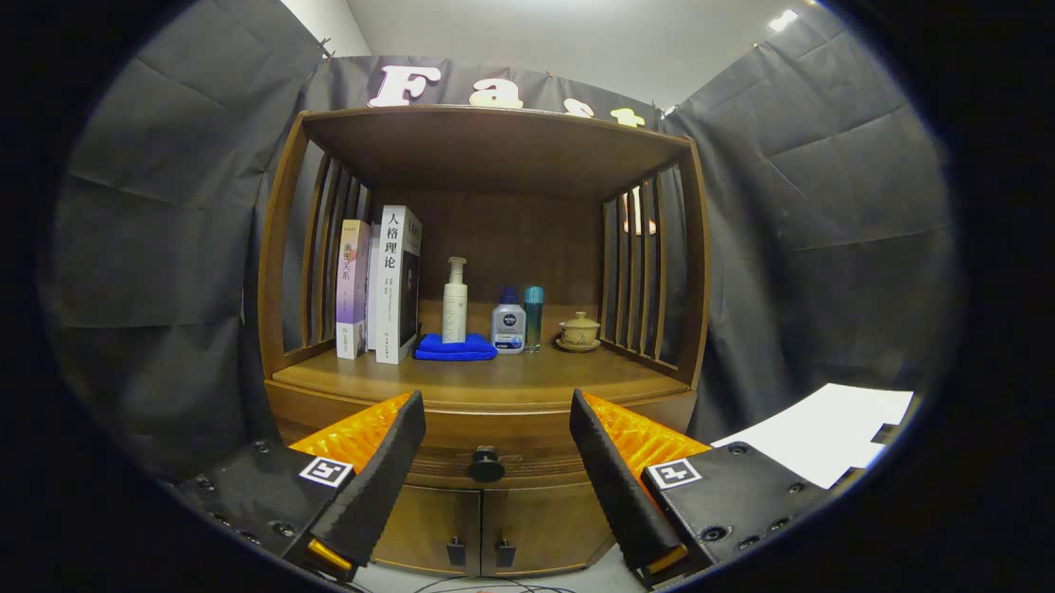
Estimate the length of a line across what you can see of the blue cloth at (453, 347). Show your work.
True size ≈ 12.3 cm
Edge pixels: (417, 348), (492, 346)
Apparent size = √((492 − 417)² + (348 − 346)²) = 75 px
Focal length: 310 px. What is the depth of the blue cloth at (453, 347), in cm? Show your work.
Distance = focal length × true size ÷ apparent size = 310 × 12.3 ÷ 75 = 50.8 cm
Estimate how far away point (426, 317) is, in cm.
63.8
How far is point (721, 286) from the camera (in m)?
0.928
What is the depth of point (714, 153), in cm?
99.3
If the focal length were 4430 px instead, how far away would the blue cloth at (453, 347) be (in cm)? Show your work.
Distance = focal length × true size ÷ apparent size = 4430 × 12.3 ÷ 75 = 726.5 cm
